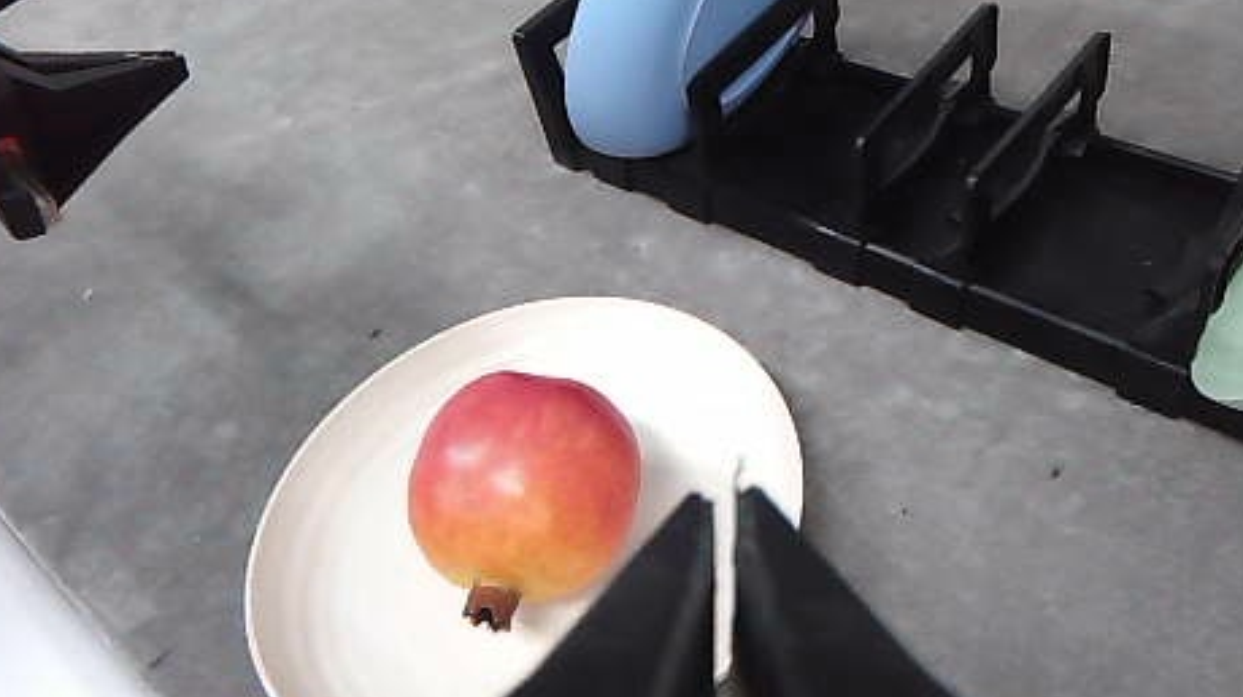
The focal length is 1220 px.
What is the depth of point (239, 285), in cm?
59.1
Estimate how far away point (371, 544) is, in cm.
45.9
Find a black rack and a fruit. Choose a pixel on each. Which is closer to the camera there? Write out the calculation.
Black rack: pixel (1025, 228), depth ≈ 51.9 cm
Fruit: pixel (525, 474), depth ≈ 39.3 cm
Comparison: 39.3 < 51.9
Closer: fruit
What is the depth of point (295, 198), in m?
0.634
